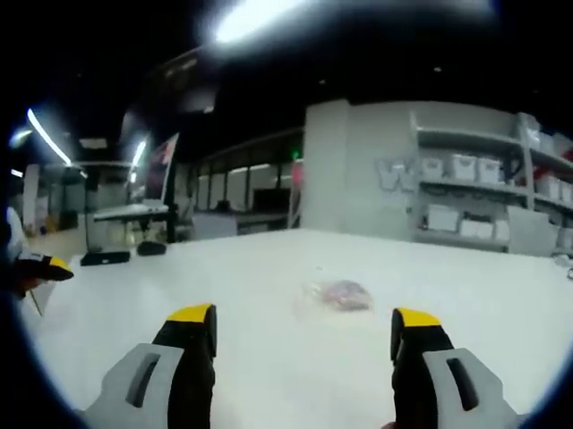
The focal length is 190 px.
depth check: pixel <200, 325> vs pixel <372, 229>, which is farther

Pixel <372, 229>.

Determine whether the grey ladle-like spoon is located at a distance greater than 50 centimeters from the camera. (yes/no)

I can't tell, because I don't see any grey ladle-like spoon.

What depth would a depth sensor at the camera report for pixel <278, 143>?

378.6 centimeters.

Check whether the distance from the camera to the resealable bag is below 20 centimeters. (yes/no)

No.

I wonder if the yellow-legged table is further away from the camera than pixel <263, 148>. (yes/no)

There isn't a yellow-legged table in this view.

